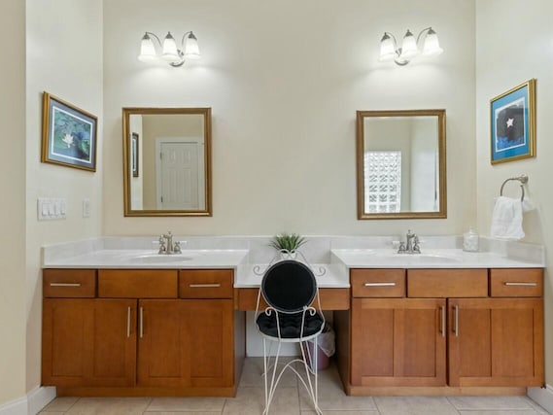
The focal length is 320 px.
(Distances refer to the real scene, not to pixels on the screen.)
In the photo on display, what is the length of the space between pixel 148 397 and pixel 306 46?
271 cm

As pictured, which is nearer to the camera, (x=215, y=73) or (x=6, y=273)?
(x=6, y=273)

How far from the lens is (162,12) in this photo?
2.53 m

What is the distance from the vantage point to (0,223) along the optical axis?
1.71 m

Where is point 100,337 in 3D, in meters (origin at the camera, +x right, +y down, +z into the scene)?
(-1.05, 0.78, 1.91)

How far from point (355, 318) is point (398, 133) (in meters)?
1.45

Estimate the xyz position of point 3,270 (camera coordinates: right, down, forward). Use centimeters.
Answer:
(-147, 34, 173)

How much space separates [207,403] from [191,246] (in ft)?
3.53

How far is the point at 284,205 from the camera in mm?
2529

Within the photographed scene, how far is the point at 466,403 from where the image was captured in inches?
75.0

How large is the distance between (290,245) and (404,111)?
1.36 meters

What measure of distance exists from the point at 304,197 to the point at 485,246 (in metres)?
1.40

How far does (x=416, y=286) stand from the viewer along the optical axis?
6.33 ft

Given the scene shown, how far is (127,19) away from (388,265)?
8.74 feet

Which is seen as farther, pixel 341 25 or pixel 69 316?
pixel 341 25

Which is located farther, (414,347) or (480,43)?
(480,43)

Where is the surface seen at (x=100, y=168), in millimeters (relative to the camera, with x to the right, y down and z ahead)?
(-1374, -304, 2504)

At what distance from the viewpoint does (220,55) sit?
8.30 ft

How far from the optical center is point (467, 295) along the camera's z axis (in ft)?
6.30

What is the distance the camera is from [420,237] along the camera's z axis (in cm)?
250

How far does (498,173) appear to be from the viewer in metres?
2.28
